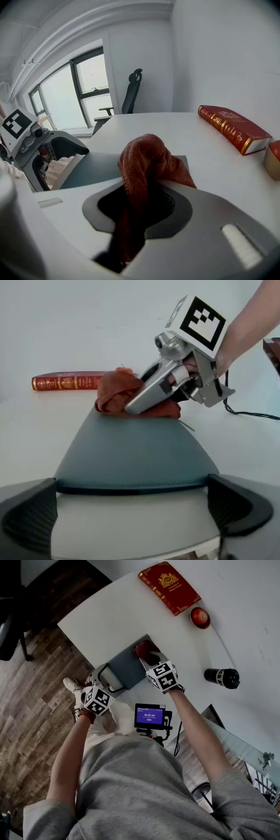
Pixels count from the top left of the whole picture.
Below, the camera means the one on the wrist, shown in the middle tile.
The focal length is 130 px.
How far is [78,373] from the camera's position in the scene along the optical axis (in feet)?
1.502

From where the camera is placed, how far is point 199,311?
120 millimetres

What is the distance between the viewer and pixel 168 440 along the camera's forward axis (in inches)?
5.10

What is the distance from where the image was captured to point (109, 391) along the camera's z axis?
0.178 metres

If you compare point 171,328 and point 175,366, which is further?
point 175,366

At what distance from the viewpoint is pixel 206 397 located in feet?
0.638

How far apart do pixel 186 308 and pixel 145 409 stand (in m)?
0.145

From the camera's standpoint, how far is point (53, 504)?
66 mm

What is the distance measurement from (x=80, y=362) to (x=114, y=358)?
16.3 cm

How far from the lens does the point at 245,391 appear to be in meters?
0.643

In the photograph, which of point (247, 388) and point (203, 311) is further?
point (247, 388)

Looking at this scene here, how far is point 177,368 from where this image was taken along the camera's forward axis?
163 millimetres

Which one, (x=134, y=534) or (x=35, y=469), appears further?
(x=35, y=469)

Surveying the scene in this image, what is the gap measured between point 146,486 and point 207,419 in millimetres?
227

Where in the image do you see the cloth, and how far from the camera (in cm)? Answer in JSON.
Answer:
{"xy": [111, 390], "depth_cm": 17.8}

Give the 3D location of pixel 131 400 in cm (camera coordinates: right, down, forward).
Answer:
(-1.2, -2.8, 18.4)

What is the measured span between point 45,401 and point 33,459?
0.243m

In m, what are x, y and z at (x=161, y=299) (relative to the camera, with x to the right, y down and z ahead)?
(0.112, -0.582, 0.484)
